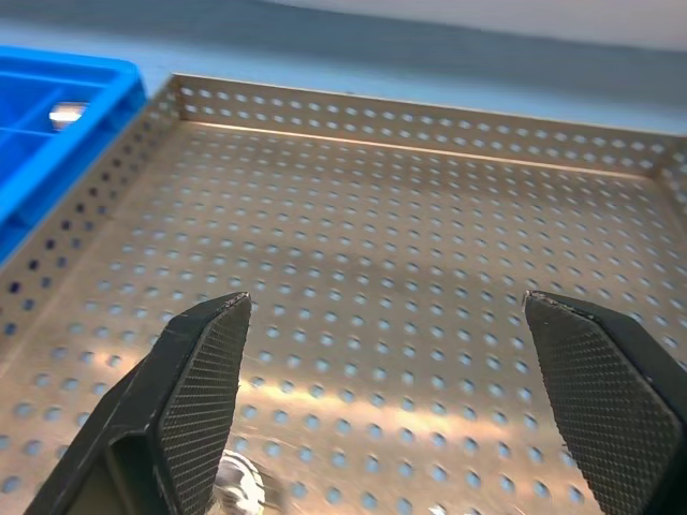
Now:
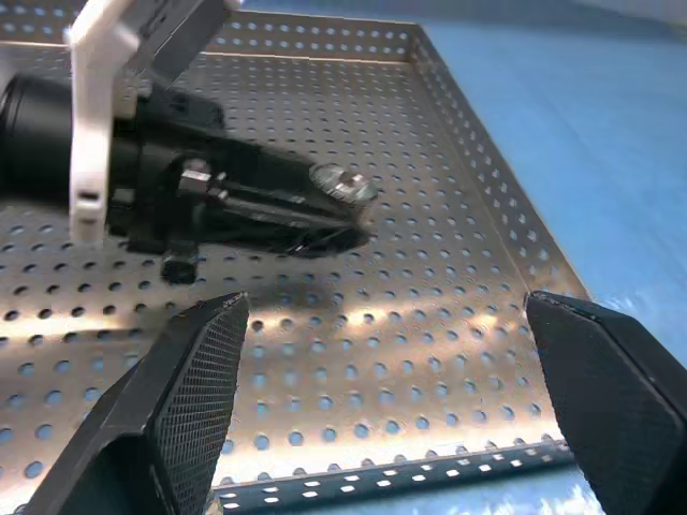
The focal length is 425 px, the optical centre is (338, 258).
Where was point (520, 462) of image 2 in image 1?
out of view
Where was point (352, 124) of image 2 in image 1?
[585, 262]
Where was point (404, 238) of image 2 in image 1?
hidden
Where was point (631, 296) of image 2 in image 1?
out of view
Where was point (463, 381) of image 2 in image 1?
out of view
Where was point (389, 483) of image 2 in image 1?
out of view
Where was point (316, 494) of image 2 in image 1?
out of view
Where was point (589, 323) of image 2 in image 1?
on the gripper
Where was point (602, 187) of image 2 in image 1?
out of view
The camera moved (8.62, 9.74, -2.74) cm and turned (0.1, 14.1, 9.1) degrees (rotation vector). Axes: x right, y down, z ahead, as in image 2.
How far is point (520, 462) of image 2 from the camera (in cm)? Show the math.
In image 1: out of view, so can't triangulate
Depth ~ 18.9 cm
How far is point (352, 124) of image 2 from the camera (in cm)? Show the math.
In image 1: (585, 262)
Lens distortion: small
Without the rotation = (585, 262) rotated by (-0.1, -14.1, -9.1) degrees = (459, 235)
Disparity in y = 235 - 124 = 111 px
Pixels from centre = 235 - 258 = -23 px
Depth = (focal length * move down - pixels from centre * move ahead) / disparity = (425 * 9.74 - (-23) * (-2.74)) / 111 = (4139.5 - 63.02) / 111 = 4076.48 / 111 = 36.7 cm
